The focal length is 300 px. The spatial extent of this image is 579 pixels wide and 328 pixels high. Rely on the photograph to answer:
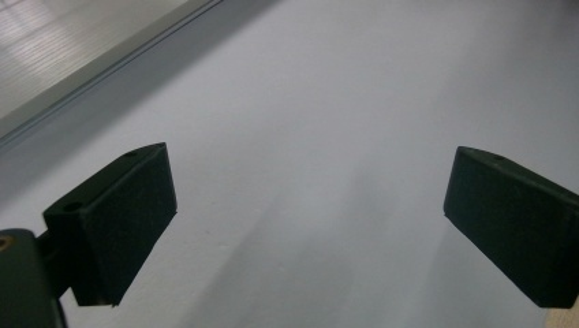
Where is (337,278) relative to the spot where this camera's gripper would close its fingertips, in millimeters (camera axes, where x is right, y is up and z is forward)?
(11, -46, 14)

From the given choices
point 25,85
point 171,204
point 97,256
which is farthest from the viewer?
point 25,85

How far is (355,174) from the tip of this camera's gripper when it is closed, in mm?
49

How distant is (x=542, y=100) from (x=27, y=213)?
0.29 m

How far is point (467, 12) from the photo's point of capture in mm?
229

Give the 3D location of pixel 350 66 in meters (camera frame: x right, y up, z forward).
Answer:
(0.041, 0.066, 0.200)

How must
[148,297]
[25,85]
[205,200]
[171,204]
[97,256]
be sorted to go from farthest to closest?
[25,85] → [205,200] → [148,297] → [171,204] → [97,256]

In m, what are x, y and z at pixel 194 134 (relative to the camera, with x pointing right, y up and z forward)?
(-0.055, 0.017, 0.172)

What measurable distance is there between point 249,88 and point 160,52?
8.0cm

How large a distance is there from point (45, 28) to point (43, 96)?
0.254ft

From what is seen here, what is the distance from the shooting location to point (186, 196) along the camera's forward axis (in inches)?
5.91

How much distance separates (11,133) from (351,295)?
0.20m

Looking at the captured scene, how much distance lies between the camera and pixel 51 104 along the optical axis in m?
0.18

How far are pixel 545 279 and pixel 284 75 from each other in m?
0.17

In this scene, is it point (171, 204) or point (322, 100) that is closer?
point (171, 204)

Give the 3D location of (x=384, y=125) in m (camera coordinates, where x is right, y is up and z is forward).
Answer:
(0.055, 0.023, 0.172)

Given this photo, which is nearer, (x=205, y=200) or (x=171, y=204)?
(x=171, y=204)

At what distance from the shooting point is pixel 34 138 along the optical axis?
175mm

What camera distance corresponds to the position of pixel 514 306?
4.63 inches

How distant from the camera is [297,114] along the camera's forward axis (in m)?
0.18

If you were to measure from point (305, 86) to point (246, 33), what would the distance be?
0.244 feet

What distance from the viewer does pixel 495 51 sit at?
0.670ft

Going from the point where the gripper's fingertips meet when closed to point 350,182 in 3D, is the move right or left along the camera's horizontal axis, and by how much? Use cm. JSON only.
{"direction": "right", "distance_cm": 2.1}

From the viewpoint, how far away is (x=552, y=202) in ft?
0.20

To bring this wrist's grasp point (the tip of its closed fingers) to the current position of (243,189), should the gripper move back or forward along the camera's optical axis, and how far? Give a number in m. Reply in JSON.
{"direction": "forward", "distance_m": 0.040}

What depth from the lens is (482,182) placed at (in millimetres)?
79

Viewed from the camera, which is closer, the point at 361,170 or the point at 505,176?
the point at 505,176
